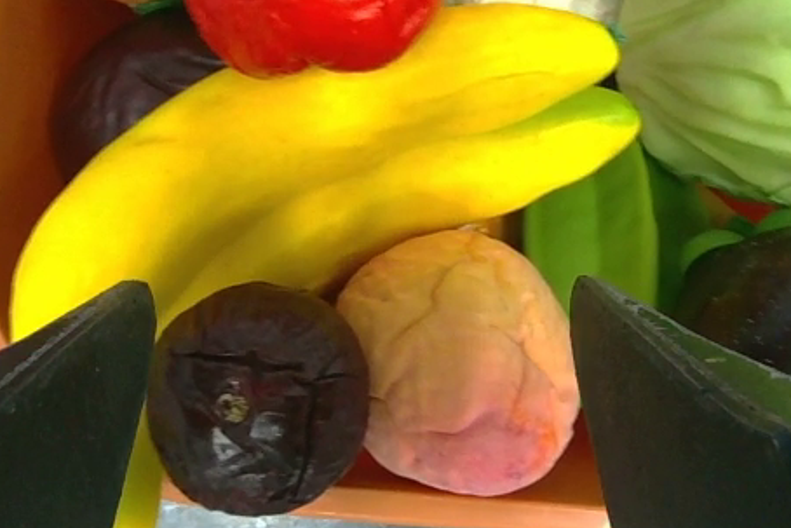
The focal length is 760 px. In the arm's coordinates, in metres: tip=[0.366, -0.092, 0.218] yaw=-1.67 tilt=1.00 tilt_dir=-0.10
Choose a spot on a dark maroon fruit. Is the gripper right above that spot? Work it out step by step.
Dark maroon fruit: at (256, 389)
Where the gripper would land: (361, 297)
Gap right in the picture ≈ -0.021 m
Gap up in the picture ≈ -0.018 m
Picture right, in the arm's axes = (cos(yaw), sin(yaw)) = (cos(-1.67), sin(-1.67)) = (-0.099, -0.995)
Picture up, in the arm's axes = (-sin(yaw), cos(yaw)) = (0.995, -0.099)
Move = gap right * picture right + gap up * picture up = -0.021 * (-0.099, -0.995) + (-0.018) * (0.995, -0.099) = (-0.016, 0.023) m
Goal = tip + move = (0.366, -0.092) + (-0.016, 0.023) = (0.350, -0.069) m
Distance to move = sqrt((-0.016)^2 + 0.023^2) = 0.028 m
Lined up (within 0.02 m)? 0.028 >= 0.02, so no
